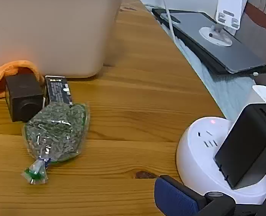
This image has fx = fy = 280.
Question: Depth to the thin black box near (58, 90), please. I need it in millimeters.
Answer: 295 millimeters

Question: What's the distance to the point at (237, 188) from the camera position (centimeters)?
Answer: 24.0 centimeters

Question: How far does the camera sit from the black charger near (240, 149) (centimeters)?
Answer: 22.8 centimeters

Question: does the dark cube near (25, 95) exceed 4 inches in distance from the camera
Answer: yes

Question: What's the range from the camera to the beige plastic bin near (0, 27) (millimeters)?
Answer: 266 millimeters

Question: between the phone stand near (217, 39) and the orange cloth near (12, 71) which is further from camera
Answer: the phone stand

